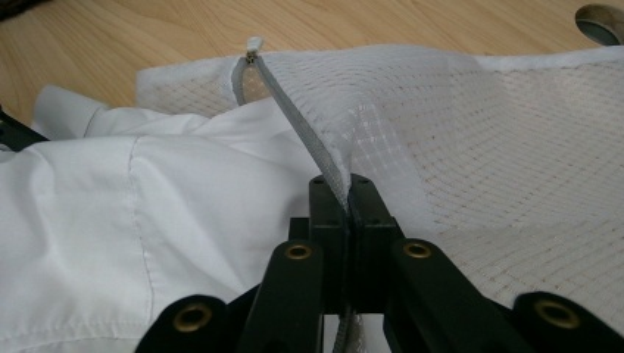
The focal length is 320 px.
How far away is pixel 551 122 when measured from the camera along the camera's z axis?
0.243 meters

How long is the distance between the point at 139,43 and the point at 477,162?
0.885 ft

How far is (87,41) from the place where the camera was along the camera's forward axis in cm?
24.7

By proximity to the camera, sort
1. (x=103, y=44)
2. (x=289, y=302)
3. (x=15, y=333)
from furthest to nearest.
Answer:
(x=103, y=44) → (x=15, y=333) → (x=289, y=302)

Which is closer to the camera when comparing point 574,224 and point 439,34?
point 574,224

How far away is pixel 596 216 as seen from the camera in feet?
0.703

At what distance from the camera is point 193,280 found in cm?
16.9

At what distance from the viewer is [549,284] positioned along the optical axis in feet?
0.627

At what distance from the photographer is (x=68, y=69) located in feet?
0.773

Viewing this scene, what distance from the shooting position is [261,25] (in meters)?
0.257

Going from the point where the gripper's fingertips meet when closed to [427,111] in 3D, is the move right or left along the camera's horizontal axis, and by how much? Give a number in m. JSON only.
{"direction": "right", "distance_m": 0.071}

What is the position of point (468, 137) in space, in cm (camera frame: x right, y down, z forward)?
(11.3, -2.8, 23.0)

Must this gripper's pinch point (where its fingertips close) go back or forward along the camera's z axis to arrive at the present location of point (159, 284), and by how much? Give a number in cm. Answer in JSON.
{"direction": "forward", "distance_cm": 5.8}

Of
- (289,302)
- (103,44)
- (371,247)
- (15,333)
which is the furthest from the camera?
(103,44)

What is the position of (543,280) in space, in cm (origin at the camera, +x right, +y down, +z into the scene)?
(14.1, 6.3, 19.2)

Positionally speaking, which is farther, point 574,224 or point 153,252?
point 574,224

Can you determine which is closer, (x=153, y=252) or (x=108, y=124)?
(x=153, y=252)

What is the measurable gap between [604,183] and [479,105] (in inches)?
3.96

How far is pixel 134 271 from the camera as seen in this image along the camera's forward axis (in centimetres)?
17.2

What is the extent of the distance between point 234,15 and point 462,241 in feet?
0.799

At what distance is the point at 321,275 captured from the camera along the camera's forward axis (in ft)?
0.205

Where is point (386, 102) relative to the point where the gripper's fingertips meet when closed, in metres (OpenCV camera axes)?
(0.039, -0.054, 0.091)

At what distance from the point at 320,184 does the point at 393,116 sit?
121 millimetres

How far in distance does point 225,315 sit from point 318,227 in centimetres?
3.0

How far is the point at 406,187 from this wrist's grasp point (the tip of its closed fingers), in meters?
0.109

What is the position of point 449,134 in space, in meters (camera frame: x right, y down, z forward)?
(0.098, -0.030, 0.226)

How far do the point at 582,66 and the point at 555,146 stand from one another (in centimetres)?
7.1
